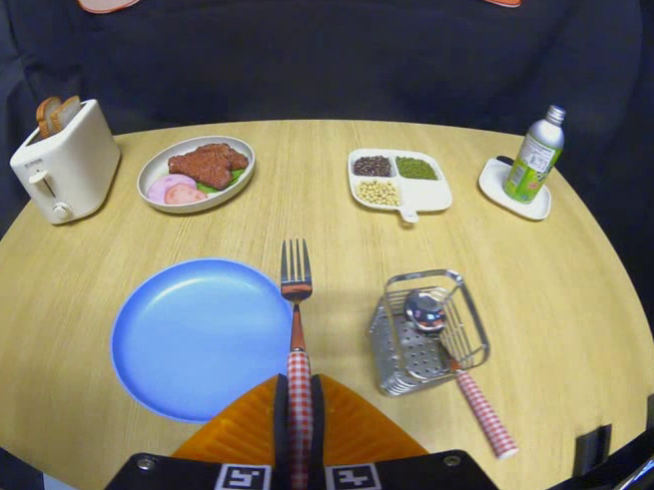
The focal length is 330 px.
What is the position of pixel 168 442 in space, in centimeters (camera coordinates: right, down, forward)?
(-14.6, 21.8, 22.9)

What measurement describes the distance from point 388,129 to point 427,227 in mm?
304

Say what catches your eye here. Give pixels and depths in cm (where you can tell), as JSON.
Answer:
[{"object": "wire cutlery holder", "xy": [425, 331]}, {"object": "round wooden table", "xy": [51, 322], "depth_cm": 30.5}, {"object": "spoon", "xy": [451, 362]}, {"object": "bottle", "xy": [535, 157], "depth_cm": 38.9}, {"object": "white toaster", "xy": [66, 164], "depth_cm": 35.6}, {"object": "blue plate", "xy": [198, 336], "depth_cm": 31.3}]

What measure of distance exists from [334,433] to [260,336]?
0.239 m

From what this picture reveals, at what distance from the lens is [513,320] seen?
330 millimetres

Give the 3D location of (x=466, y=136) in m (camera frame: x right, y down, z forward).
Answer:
(0.300, -0.262, 0.614)

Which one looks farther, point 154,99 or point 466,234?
point 154,99

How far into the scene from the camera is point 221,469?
61 mm

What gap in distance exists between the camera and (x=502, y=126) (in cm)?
67.9

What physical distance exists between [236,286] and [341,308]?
0.122 meters

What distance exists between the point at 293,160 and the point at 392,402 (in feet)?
1.470

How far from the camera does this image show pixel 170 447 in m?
0.226

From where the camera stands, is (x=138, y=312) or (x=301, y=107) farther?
(x=301, y=107)

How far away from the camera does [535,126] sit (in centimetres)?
36.7

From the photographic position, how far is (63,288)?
1.131 feet

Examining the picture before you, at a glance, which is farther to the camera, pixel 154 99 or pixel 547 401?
pixel 154 99

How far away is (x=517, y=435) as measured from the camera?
0.762 ft

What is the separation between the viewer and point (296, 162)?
1.760ft
